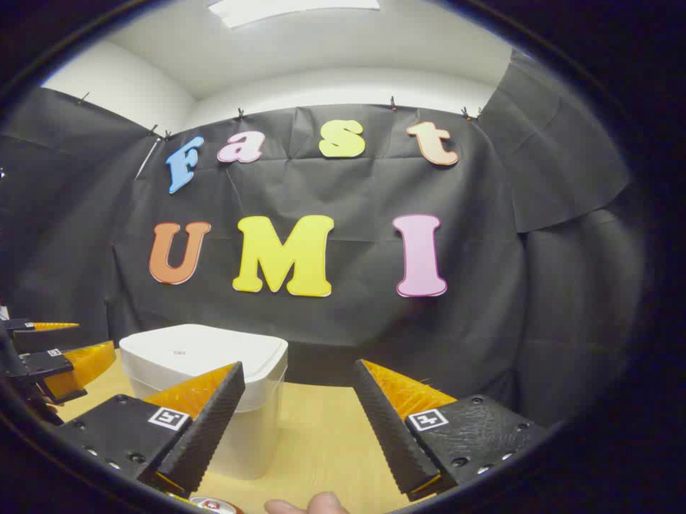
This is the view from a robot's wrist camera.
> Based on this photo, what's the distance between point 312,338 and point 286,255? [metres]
I'd say 0.333 m.
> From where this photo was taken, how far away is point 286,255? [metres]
0.760 m or so.
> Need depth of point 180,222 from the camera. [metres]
0.803 m or so.
